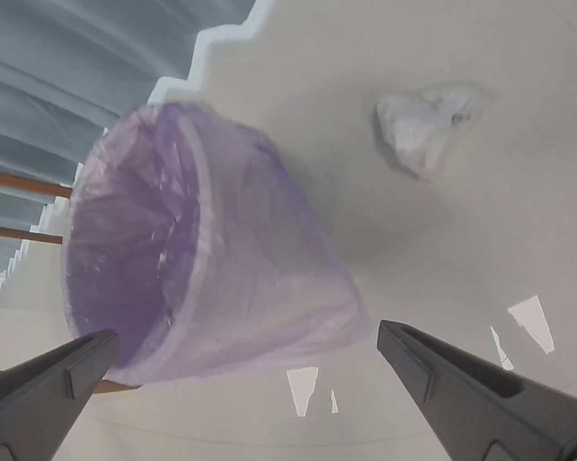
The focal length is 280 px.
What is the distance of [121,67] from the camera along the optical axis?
516 mm

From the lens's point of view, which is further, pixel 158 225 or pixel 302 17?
pixel 302 17

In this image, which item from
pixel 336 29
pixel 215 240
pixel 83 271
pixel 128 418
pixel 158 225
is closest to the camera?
pixel 215 240

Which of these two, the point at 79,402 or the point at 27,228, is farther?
the point at 27,228

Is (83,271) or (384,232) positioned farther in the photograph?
(384,232)

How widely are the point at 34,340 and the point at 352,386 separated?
1.284 meters

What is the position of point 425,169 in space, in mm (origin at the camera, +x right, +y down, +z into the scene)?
(148, -62, 286)

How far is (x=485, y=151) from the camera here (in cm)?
28.9

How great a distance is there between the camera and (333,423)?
0.330 meters

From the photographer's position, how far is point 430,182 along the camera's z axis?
31.8 centimetres

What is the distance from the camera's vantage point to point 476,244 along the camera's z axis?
28.7cm

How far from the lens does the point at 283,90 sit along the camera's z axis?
1.441 ft

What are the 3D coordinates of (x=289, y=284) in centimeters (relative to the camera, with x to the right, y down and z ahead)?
(0.1, 3.4, 17.9)

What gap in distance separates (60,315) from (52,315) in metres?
0.085

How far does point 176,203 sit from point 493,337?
34.4 centimetres

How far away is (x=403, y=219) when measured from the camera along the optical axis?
329 millimetres

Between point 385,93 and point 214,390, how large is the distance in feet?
1.711

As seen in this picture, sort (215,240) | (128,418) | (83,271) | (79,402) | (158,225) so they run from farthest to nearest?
(128,418) > (158,225) > (83,271) > (215,240) > (79,402)

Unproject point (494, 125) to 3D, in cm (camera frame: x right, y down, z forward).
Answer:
(25.1, -11.6, 28.5)

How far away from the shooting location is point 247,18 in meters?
0.481

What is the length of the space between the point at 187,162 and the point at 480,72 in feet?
1.222

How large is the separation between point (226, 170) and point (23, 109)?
747mm

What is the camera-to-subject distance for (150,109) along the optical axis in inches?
7.87
